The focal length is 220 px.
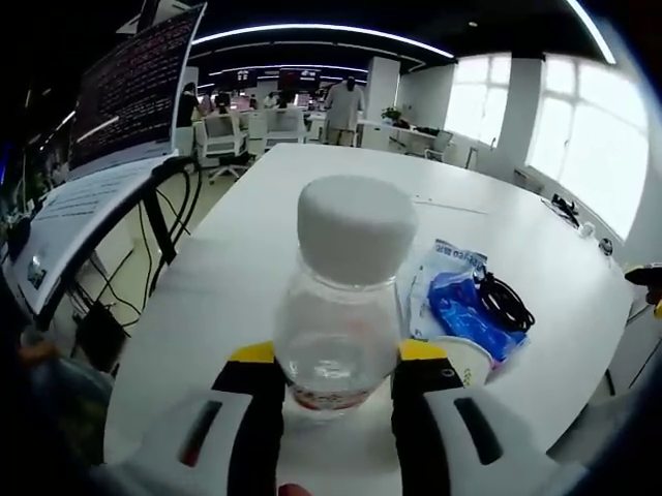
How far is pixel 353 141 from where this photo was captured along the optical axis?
2727 mm

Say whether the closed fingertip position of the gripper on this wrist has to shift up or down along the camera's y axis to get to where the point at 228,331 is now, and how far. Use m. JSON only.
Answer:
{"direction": "down", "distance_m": 0.039}

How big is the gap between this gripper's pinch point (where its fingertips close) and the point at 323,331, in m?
0.056

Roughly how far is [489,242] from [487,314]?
10.21 inches

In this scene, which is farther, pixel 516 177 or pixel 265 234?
pixel 516 177

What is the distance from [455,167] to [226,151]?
7.591 ft

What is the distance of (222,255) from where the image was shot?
28.9 centimetres

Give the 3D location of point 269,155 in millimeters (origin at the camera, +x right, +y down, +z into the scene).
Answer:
(-254, -338, 746)

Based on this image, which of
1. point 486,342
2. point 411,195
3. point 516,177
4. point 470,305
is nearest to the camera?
point 486,342

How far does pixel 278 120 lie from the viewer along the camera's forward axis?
2103mm

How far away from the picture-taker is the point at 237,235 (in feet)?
1.091

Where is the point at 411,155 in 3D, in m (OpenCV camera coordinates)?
(1.067, -1.306, 2.863)

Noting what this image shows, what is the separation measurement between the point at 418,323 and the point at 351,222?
0.647ft

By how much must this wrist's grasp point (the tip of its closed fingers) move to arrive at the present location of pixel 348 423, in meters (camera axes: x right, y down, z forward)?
(0.012, 0.098, 0.015)

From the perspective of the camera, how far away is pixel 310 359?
0.074 metres

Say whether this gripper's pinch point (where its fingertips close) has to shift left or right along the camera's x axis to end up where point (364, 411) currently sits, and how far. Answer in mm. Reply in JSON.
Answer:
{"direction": "right", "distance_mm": 26}

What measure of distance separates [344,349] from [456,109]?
4613 mm

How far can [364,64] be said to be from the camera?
4.422 meters

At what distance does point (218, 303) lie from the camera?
0.223 m

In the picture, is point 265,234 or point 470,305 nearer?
point 470,305

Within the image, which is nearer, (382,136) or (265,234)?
(265,234)

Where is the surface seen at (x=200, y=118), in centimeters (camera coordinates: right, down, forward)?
(-169.3, -157.5, 197.8)

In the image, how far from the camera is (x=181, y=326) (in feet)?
0.614

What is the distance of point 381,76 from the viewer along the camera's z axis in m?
4.220

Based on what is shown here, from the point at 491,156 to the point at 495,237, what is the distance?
151.6 cm

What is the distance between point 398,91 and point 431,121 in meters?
2.288

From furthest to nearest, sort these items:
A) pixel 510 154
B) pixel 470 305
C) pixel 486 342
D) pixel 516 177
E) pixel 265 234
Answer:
pixel 510 154
pixel 516 177
pixel 265 234
pixel 470 305
pixel 486 342
